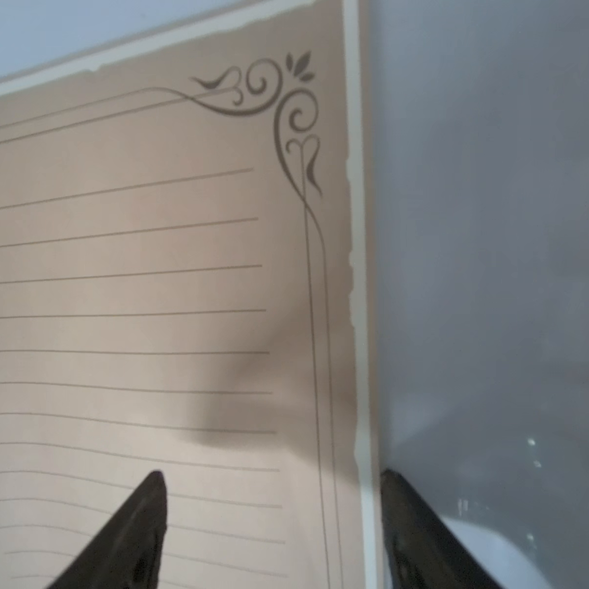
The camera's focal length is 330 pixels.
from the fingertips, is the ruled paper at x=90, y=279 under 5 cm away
No
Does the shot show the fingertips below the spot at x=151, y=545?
No
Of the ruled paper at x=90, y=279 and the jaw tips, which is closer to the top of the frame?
The ruled paper at x=90, y=279
